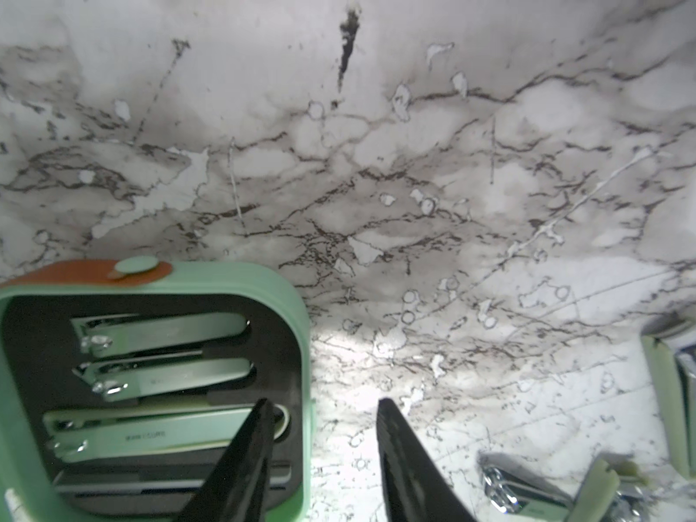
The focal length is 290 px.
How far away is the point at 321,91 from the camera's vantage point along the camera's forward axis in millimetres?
90

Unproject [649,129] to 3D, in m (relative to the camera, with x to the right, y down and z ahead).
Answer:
(0.102, -0.042, 0.106)

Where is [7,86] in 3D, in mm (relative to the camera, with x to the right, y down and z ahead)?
(-103, -49, 80)

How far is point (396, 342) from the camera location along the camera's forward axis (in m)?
0.12

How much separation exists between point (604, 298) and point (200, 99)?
0.535 feet

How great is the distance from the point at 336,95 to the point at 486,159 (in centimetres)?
5.4

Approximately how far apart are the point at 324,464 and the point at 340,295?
0.08 meters

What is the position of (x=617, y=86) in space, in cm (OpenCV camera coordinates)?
(8.7, -5.3, 10.1)

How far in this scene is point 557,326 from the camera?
0.410ft

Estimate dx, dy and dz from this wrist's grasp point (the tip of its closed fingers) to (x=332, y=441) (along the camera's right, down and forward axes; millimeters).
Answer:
(-1, 26, 35)

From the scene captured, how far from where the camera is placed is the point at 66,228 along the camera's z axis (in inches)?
3.66

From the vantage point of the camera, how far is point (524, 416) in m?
0.14

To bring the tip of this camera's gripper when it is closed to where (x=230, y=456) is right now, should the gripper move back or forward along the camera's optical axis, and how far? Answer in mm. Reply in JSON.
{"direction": "back", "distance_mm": 27}

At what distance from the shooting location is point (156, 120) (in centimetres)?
8.7

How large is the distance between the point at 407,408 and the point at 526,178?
0.316 feet

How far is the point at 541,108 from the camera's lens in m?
0.10

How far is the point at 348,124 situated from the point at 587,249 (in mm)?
99

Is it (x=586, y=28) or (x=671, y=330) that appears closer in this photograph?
(x=586, y=28)

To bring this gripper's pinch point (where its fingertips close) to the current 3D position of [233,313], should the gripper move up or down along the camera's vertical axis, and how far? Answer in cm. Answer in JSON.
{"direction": "up", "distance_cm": 3.3}

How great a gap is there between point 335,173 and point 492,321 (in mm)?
82

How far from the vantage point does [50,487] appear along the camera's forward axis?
10.2cm

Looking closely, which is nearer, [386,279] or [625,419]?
[386,279]

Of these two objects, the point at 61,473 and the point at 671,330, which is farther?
the point at 671,330

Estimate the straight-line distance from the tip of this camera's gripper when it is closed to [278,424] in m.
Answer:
0.02

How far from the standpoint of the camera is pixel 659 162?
110 millimetres
